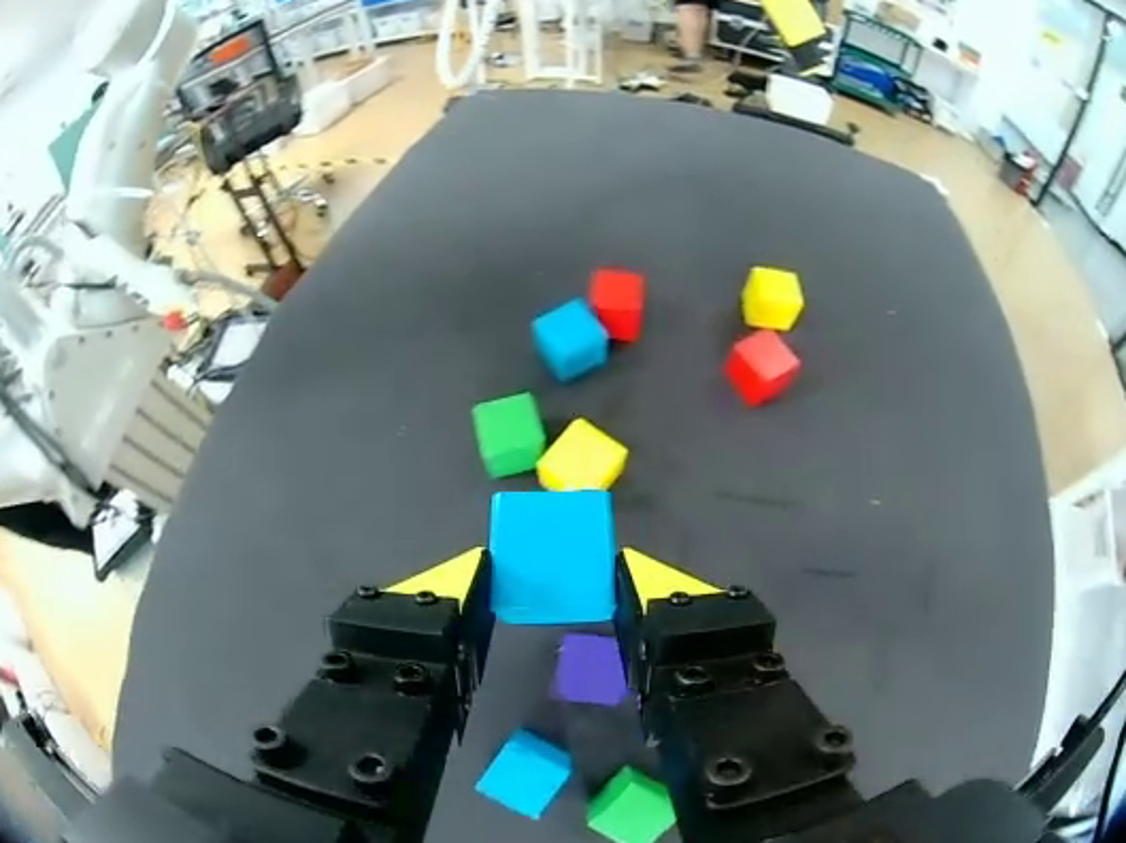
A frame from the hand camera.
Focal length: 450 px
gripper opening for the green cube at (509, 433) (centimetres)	3.4
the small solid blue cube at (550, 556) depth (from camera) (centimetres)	9.9
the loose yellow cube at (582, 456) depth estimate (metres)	0.213
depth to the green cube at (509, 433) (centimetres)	22.0
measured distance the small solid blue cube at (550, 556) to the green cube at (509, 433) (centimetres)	12.5
